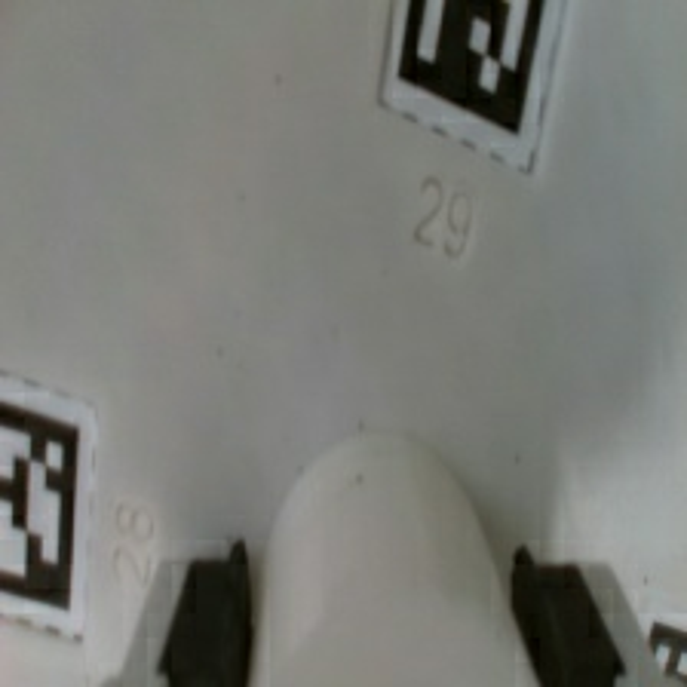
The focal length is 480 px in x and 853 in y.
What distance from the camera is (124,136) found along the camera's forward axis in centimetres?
7.8

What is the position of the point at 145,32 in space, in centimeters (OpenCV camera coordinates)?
(-3.2, -2.7, 7.6)

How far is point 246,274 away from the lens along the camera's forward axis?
0.08 m

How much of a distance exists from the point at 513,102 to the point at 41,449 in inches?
3.50

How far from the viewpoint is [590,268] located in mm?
88

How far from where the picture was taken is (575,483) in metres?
0.09

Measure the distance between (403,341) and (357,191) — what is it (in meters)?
0.02

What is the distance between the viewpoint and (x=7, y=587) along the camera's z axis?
0.09 metres

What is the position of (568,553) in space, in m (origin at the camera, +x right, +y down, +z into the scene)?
(0.040, 0.022, 0.087)

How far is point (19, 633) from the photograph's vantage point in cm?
9.1

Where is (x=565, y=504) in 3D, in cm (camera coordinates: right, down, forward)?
(3.9, 1.7, 8.6)

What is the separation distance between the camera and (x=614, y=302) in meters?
0.09

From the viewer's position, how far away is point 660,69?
8.4 cm

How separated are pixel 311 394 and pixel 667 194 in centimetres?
6.7

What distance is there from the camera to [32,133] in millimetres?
77

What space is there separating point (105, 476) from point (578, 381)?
84 millimetres

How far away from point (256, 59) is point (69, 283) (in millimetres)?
38

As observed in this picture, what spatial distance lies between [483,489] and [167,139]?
0.06m
